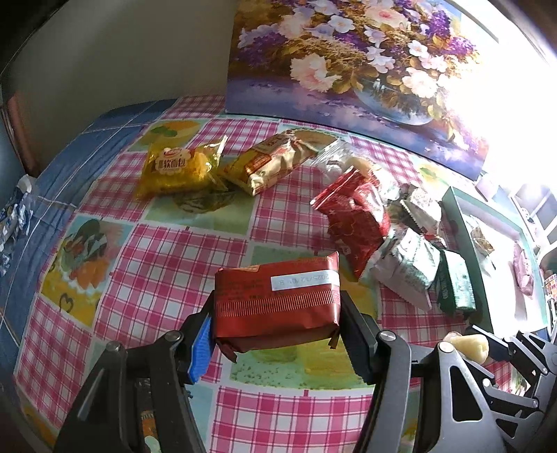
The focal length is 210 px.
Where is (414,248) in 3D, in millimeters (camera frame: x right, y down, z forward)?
(127, 8, 171)

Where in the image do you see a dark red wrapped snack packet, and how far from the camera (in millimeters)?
[279,296], 100 millimeters

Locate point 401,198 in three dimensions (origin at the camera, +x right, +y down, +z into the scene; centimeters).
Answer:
(15.2, -5.0, 22.7)

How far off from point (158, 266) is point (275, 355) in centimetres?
12.3

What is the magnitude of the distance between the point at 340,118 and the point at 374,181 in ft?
0.669

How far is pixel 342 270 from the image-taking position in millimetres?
183

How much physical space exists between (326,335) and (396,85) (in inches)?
16.13

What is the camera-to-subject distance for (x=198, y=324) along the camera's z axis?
0.085 meters

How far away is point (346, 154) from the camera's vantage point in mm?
218

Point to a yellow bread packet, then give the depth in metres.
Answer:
(174, 171), 0.189 metres

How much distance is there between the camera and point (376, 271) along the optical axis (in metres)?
0.171

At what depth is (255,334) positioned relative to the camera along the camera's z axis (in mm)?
90

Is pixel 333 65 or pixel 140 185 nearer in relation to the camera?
pixel 140 185

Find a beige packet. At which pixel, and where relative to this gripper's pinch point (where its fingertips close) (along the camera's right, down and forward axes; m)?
(272, 164), offset (-0.006, -0.111, 0.078)

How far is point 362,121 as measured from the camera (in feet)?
1.067

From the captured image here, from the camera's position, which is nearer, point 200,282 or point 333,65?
point 200,282

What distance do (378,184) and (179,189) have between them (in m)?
0.208

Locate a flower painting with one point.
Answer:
(348, 59)

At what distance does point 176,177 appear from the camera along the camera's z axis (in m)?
0.194

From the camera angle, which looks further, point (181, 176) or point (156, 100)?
point (156, 100)

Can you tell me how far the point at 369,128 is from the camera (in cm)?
33.0
